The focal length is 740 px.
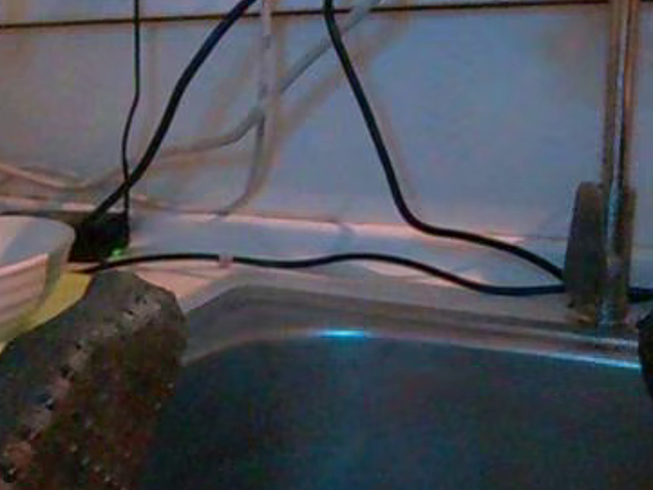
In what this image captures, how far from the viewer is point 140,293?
0.092 m

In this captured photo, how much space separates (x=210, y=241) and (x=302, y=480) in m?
0.218

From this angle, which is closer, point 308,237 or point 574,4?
point 574,4

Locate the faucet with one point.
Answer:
(614, 87)

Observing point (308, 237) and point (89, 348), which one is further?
point (308, 237)

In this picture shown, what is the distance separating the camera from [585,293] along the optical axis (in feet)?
1.415

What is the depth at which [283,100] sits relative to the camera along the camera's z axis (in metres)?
0.552

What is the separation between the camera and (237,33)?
0.549 m

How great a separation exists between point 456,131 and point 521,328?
5.62 inches

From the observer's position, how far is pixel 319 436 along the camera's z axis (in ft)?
1.573

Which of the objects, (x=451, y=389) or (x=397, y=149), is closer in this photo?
(x=451, y=389)

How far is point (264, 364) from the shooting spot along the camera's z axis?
0.469 meters

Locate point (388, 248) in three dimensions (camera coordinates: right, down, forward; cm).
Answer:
(4.6, 0.2, 54.5)

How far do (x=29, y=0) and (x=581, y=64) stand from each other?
18.21 inches

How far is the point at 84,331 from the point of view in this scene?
0.255 ft

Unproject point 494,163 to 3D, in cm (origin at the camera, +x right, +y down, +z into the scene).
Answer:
(11.5, -5.6, 49.3)

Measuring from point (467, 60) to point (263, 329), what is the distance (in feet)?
0.734

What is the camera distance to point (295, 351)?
0.472 metres
